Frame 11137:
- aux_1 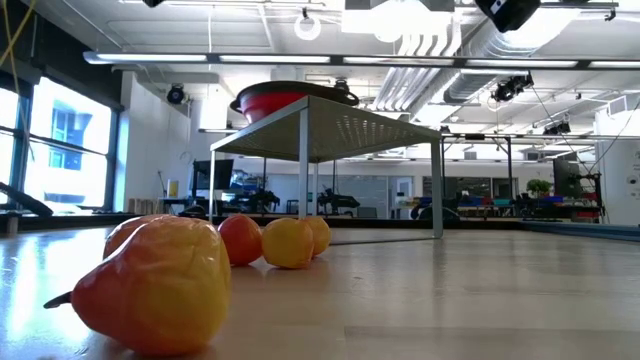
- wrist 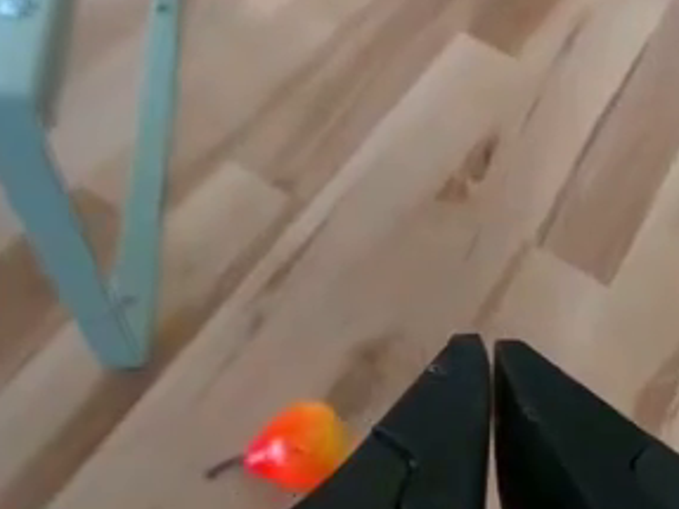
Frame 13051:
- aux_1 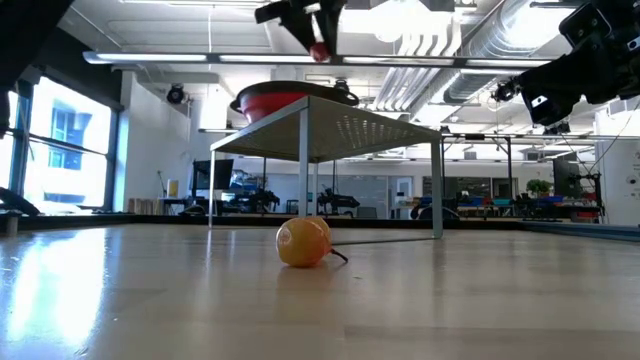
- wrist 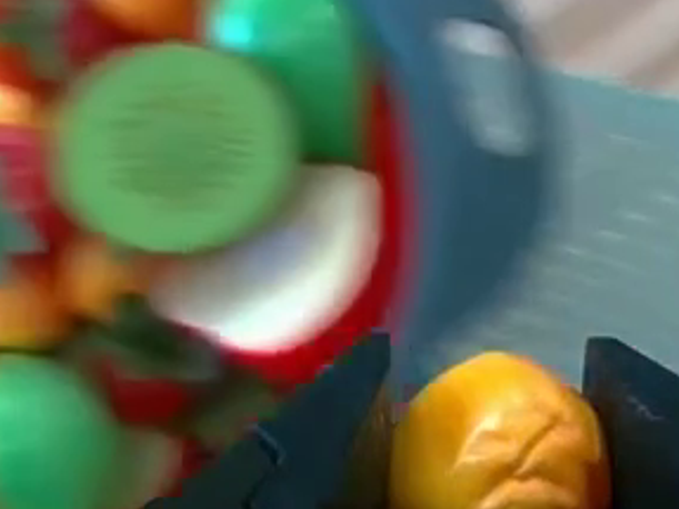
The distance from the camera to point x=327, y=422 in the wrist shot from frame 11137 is 26.8 centimetres.
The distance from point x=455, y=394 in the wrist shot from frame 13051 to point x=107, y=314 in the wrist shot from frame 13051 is 11.9 centimetres.
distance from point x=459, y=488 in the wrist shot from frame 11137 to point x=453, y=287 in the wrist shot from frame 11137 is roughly 26.6 centimetres
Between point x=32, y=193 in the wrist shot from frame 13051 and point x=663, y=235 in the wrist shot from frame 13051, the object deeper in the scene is point x=663, y=235 in the wrist shot from frame 13051.
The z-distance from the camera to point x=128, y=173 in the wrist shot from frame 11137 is 34.9 centimetres.
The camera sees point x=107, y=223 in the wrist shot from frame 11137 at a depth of 33.5 centimetres.
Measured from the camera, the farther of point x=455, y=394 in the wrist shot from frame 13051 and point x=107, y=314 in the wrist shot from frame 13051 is point x=107, y=314 in the wrist shot from frame 13051.
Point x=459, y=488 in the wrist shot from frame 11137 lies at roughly 6.3 centimetres from the camera.
